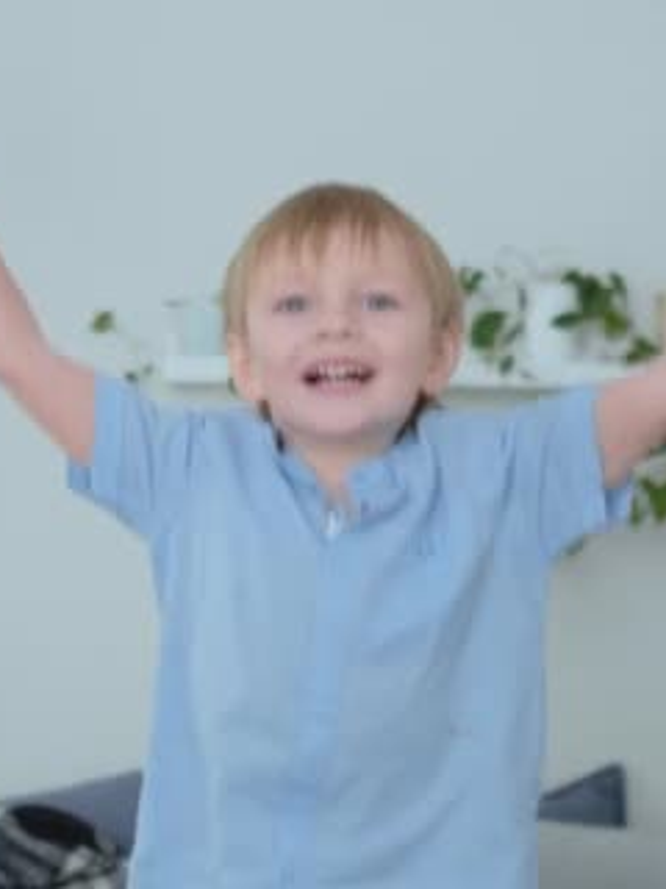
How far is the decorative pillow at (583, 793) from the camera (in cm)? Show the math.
Edge pixels: (540, 798), (627, 798)
Physical size ≈ 12.3 cm
Apparent size = 627 − 540 = 87 px
Focal length ≈ 1590 px
Distance = focal length × physical size ÷ apparent size = 1590 × 12.3 ÷ 87 = 224.8 cm
